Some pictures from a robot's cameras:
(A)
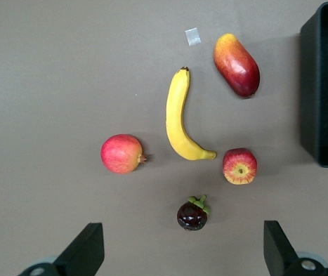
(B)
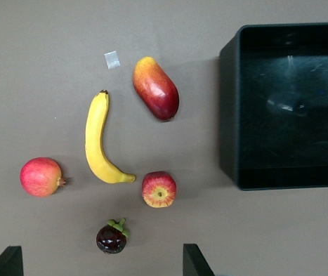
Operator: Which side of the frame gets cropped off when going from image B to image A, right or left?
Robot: right
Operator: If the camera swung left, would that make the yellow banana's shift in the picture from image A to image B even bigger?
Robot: no
